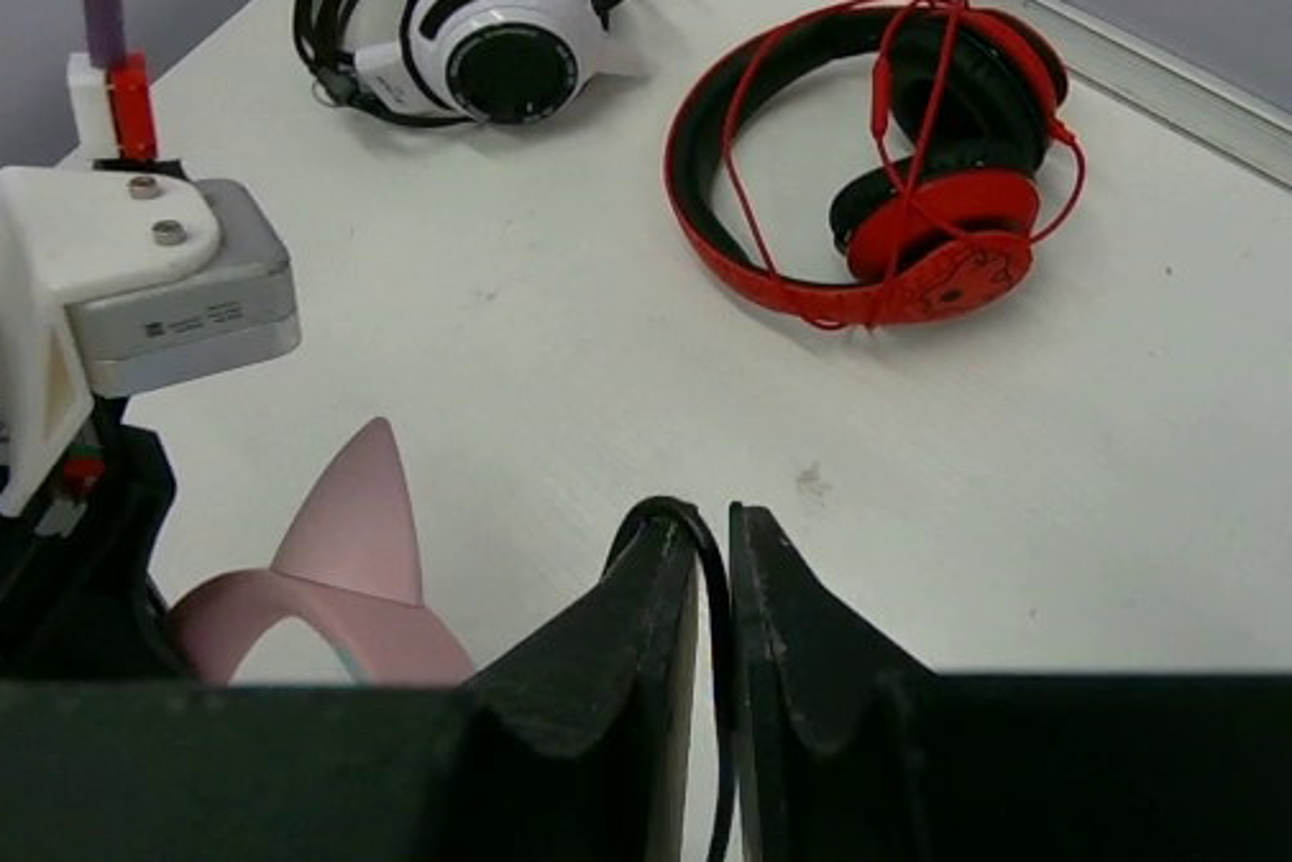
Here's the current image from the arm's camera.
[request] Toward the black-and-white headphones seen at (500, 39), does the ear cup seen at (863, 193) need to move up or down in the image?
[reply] up
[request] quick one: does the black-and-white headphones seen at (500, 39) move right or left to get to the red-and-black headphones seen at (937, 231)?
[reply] right
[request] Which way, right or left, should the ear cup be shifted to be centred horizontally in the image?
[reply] left
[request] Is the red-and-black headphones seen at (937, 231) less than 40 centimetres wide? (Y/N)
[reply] Y
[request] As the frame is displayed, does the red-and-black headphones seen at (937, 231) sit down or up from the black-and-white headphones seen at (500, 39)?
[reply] down
